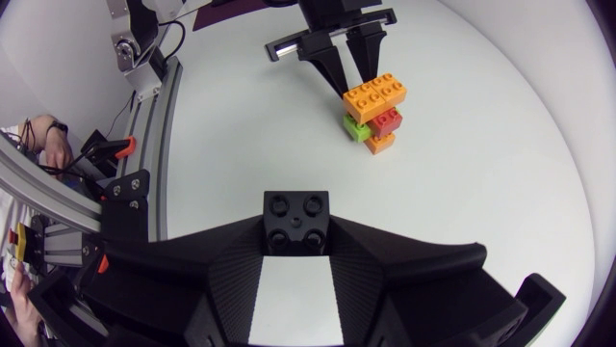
1. quick q: the spot at (471, 101) under 640 mm from the cam? Write 1 for yes and 0 for no.
1
2. Roughly how far is the spot at (378, 23) from the spot at (471, 101) in the actual scene?
about 241 mm
3. Checking: how far is the spot at (378, 23) from my camera right now?
about 198 mm
4. how far apart the spot at (373, 270) and the spot at (258, 298)
about 198 mm
5. Compute the depth of the spot at (369, 146) in camera coordinates.
about 261 mm
